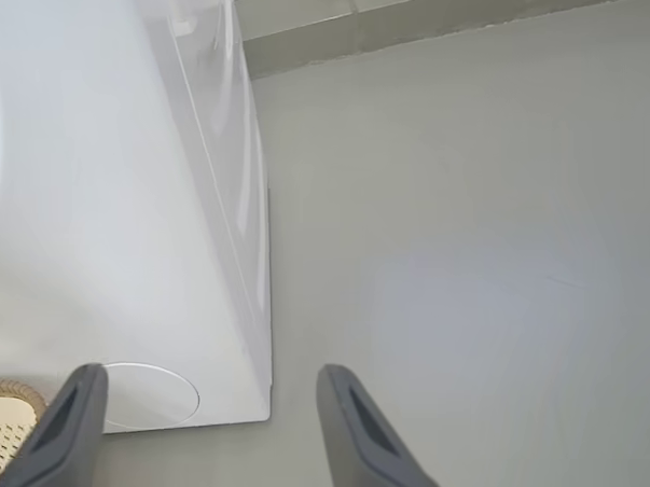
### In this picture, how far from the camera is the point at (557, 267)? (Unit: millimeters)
I'd say 527 mm.

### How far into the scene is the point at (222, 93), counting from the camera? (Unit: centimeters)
The camera is 38 cm from the point at (222, 93).

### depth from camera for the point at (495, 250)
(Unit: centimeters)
Close to 55 cm.

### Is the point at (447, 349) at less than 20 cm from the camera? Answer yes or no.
No.

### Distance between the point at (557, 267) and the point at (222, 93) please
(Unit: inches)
13 in

